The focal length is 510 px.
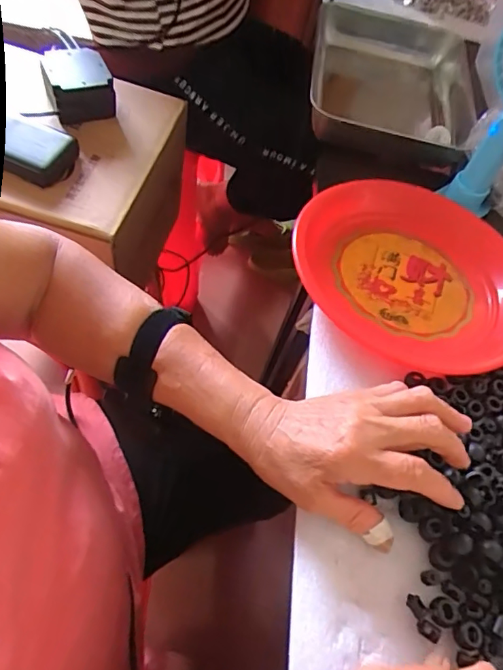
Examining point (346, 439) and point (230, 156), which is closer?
point (346, 439)

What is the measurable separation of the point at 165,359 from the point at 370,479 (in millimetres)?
169

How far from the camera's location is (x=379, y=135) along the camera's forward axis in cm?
56.0

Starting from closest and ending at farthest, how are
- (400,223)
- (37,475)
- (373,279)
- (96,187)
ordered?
(37,475), (373,279), (400,223), (96,187)

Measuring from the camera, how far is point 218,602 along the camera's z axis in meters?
0.985

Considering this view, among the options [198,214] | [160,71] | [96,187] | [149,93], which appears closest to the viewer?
[96,187]

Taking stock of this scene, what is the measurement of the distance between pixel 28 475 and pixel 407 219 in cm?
42.6

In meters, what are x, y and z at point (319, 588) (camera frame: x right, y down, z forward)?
(0.045, 0.167, 0.338)

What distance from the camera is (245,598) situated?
1.002 m

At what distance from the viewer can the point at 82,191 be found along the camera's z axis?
0.586m

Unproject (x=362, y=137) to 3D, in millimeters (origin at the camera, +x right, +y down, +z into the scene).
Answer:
(124, -220, 570)

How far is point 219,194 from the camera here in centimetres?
113.9

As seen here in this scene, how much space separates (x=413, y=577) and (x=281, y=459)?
12.2cm

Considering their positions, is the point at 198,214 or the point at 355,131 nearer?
the point at 355,131

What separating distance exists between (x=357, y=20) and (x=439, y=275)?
0.395 meters

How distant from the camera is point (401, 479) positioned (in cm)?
32.4

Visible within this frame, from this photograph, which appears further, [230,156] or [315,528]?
[230,156]

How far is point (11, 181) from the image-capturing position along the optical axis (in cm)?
57.1

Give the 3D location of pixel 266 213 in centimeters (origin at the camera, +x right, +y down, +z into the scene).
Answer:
(3.0, -24.2, 101.6)

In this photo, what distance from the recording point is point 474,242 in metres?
0.522

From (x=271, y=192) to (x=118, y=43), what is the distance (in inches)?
13.72

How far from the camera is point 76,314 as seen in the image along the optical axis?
0.394m
